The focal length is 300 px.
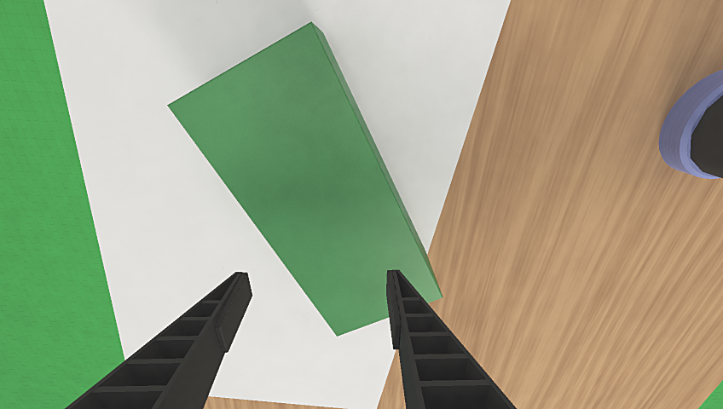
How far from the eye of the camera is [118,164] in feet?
0.869

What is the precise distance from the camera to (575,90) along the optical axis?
24.7cm

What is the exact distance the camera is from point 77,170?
41.23 inches

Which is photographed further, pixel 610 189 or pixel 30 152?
pixel 30 152

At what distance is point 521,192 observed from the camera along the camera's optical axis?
28.6cm

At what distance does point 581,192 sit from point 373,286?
0.724 ft

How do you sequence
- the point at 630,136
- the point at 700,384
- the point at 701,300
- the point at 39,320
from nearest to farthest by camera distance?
the point at 630,136, the point at 701,300, the point at 700,384, the point at 39,320

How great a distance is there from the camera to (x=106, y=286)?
49.83 inches

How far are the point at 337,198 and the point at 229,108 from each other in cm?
8.7

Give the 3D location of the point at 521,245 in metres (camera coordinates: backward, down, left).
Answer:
(-0.312, 0.043, -0.167)

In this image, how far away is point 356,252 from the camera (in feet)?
0.746

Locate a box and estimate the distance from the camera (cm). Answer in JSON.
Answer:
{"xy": [309, 176], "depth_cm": 20.1}

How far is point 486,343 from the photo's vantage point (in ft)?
1.225

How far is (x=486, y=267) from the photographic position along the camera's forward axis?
1.061ft

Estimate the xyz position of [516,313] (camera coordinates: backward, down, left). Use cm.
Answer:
(-35.2, 12.8, -18.2)

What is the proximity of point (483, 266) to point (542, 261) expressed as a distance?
0.206ft

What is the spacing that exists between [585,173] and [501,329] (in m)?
0.203

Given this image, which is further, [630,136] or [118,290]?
[118,290]
